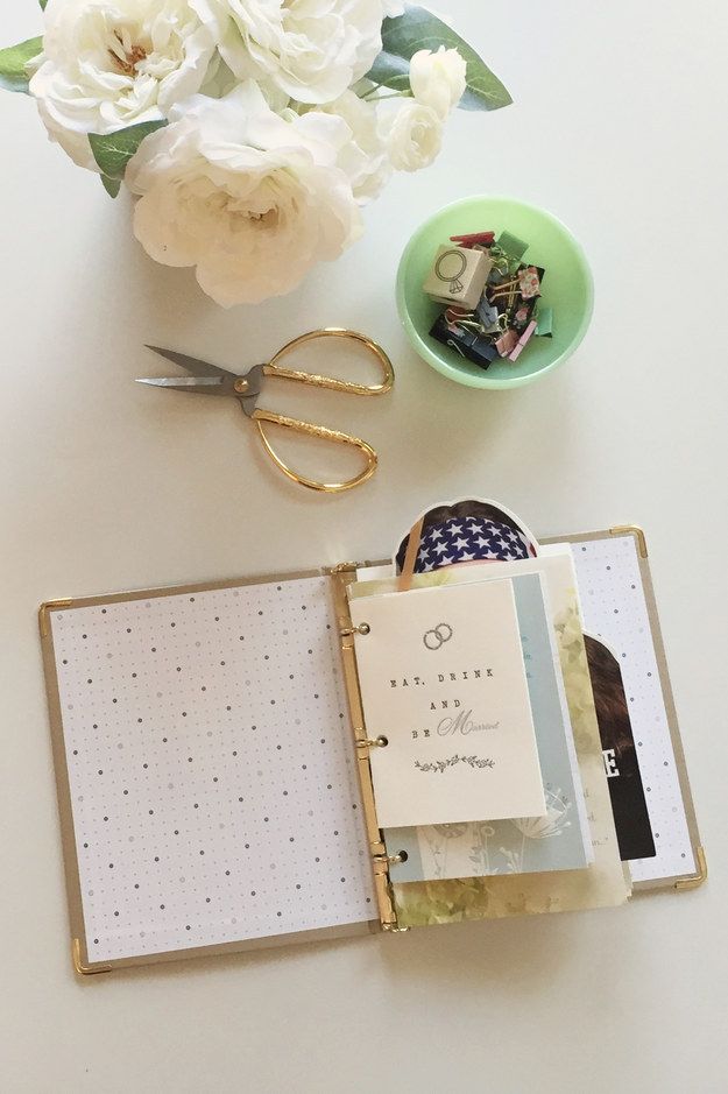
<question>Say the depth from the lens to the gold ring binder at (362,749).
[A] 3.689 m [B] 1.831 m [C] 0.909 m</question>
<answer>[C]</answer>
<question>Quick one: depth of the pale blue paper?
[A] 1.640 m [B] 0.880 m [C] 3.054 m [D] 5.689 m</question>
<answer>[B]</answer>
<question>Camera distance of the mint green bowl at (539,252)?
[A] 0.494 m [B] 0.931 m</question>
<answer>[B]</answer>
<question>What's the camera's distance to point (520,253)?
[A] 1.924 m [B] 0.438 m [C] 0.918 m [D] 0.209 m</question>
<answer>[C]</answer>
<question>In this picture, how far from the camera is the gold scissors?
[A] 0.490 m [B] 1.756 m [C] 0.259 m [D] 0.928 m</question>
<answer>[D]</answer>
